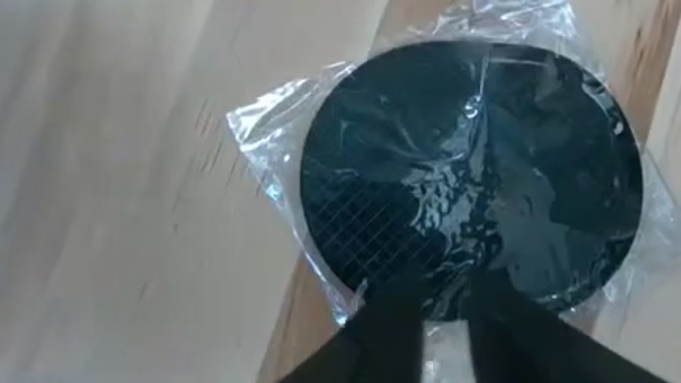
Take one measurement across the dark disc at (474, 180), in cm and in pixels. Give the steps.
True size ≈ 9.6 cm
Edges: (300, 180), (642, 180)
Size in the image = 642 - 300 = 342 px
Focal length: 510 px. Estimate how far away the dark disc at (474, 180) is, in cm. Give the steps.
Depth = focal length · true size / size in the image = 510 · 9.6 / 342 = 14.3 cm
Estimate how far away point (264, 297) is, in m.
0.14
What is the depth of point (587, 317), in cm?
14.9
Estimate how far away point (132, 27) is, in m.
0.13
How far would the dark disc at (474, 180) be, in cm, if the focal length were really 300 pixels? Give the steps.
Depth = focal length · true size / size in the image = 300 · 9.6 / 342 = 8.4 cm
